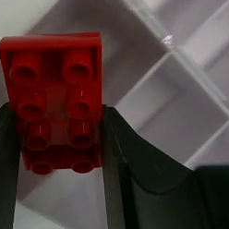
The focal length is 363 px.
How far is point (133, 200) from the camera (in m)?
0.067
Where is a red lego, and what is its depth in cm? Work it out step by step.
Pixel: (53, 87)
Opposite edges: (10, 107), (102, 102)
Size in pixels = √((102 − 10)² + (107 − 102)²) = 92 px
Real size ≈ 3.3 cm
Distance from the camera = focal length × real size / size in pixels = 363 × 3.3 / 92 = 13.0 cm
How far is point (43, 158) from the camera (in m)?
0.140
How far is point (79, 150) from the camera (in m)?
0.140
